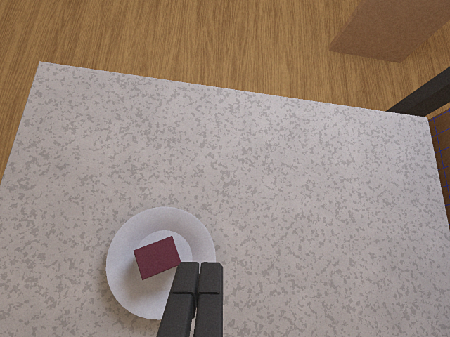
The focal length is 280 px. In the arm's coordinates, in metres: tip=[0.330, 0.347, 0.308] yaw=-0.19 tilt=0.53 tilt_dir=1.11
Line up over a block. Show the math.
Block: pixel (157, 258)
Where the gripper would land: (184, 263)
Gap right in the picture ≈ -0.035 m
Gap up in the picture ≈ 0.008 m
Picture right, in the arm's axes = (cos(yaw), sin(yaw)) = (cos(-0.19), sin(-0.19)) = (0.982, -0.189)
Picture up, in the arm's axes = (-sin(yaw), cos(yaw)) = (0.189, 0.982)
Move = gap right · picture right + gap up · picture up = -0.035 · (0.982, -0.189) + 0.008 · (0.189, 0.982) = (-0.033, 0.014) m
Target = tip + move = (0.330, 0.347) + (-0.033, 0.014) = (0.297, 0.361) m
Length of the move = √((-0.033)² + 0.014²) = 0.036 m
Already lined up (within 0.02 m)? 0.036 ≥ 0.02, so no
